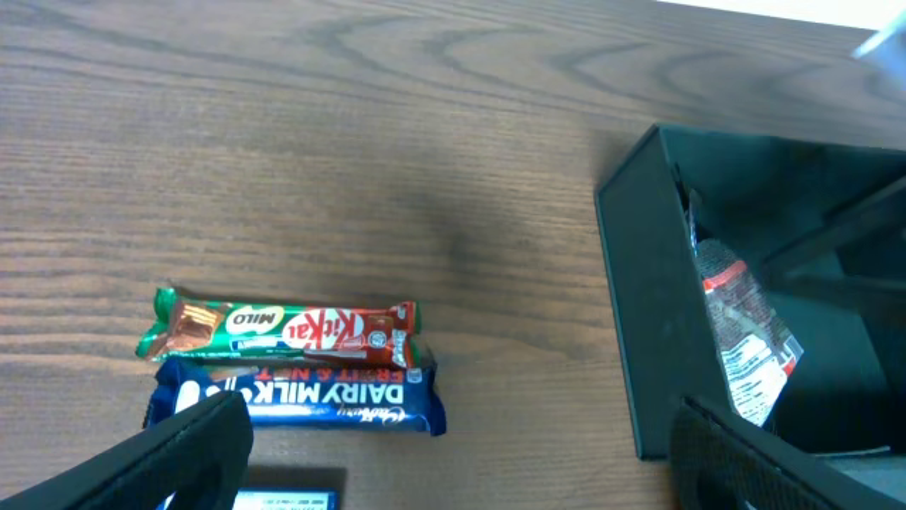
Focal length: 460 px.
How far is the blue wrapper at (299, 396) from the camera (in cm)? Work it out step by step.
Physical size ≈ 13.8 cm
Edge pixels: (154, 392), (440, 400)
Size in the image = √((440 − 154)² + (400 − 392)²) = 286 px
Distance from the camera = focal length × physical size / size in the image = 460 × 13.8 / 286 = 22.2 cm
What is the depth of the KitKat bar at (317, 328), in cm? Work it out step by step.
Physical size ≈ 13.4 cm
Edge pixels: (154, 324), (417, 331)
Size in the image = √((417 − 154)² + (331 − 324)²) = 263 px
Distance from the camera = focal length × physical size / size in the image = 460 × 13.4 / 263 = 23.4 cm
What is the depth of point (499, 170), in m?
0.330
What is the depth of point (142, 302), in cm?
24.7
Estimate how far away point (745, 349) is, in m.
0.257
